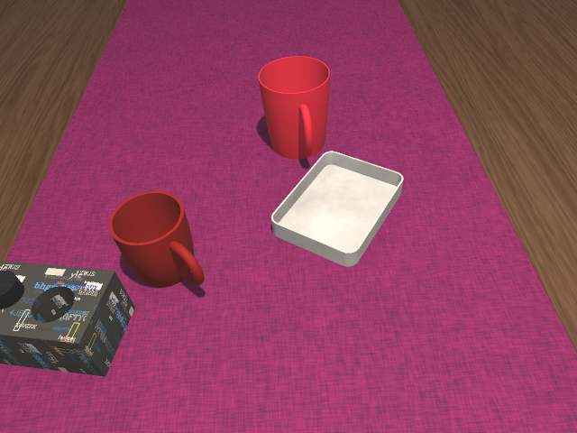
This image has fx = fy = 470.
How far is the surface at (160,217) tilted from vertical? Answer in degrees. 3
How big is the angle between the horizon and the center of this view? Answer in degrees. 47
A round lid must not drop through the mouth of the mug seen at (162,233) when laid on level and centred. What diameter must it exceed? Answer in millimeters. 68
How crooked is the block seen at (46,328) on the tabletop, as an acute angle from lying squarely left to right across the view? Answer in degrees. 9
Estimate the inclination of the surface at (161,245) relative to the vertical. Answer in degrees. 0
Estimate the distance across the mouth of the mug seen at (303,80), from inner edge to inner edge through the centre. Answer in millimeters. 87
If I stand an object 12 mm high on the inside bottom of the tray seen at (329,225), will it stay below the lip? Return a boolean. true
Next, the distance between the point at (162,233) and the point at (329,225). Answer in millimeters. 192
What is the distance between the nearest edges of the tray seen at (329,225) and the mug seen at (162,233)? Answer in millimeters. 91
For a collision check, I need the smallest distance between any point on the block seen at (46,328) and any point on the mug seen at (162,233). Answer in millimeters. 22
